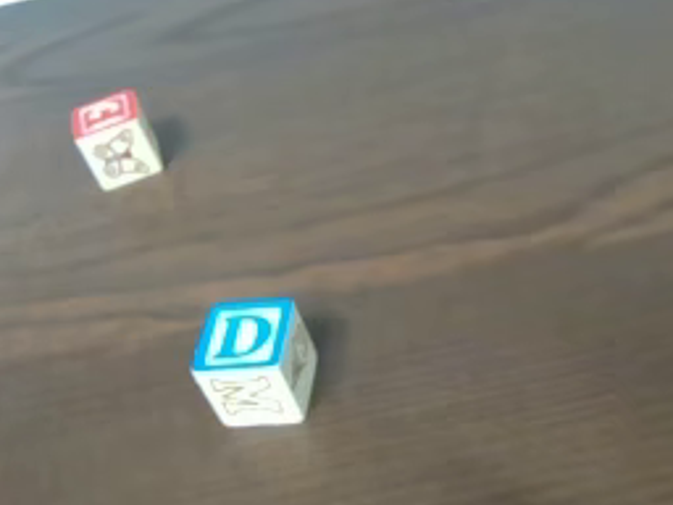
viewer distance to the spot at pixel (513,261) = 31.4 cm.
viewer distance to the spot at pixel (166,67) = 49.2 cm.
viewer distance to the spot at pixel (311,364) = 29.7 cm.
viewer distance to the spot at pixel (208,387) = 28.1 cm.
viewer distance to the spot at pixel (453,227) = 33.7 cm.
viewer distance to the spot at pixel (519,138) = 36.9 cm.
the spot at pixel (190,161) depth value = 41.7 cm.
